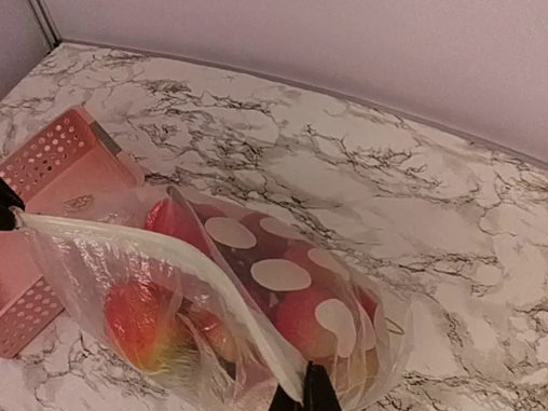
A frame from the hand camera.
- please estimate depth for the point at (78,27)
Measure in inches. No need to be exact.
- 28 in
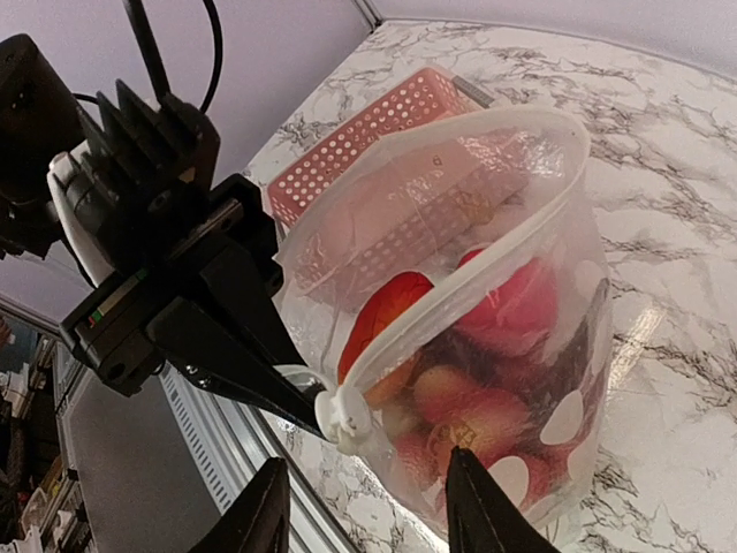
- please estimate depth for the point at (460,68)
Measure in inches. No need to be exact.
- 22 in
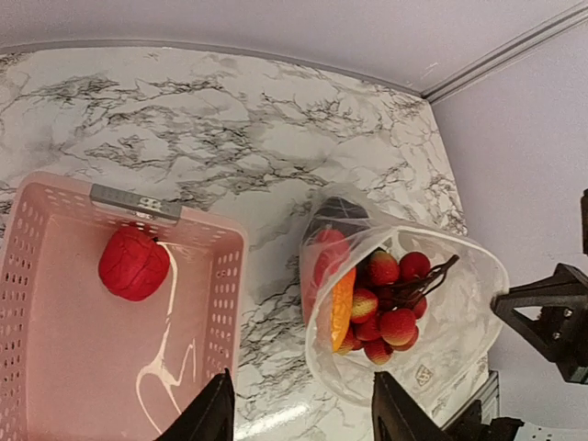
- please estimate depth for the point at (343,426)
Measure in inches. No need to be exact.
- 15 in
